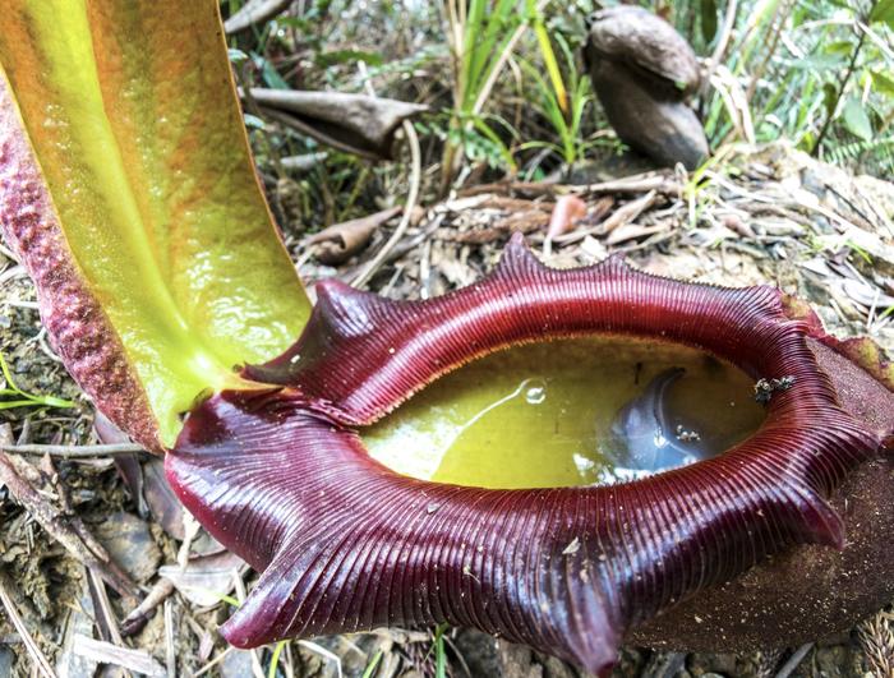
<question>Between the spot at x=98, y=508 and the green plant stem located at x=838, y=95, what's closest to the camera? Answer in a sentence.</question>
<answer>The closer one is the spot at x=98, y=508.</answer>
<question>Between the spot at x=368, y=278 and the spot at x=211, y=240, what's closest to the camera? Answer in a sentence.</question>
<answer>The closer one is the spot at x=211, y=240.</answer>
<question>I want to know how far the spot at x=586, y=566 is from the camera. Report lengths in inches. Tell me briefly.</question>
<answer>Looks like 21.0 inches.</answer>
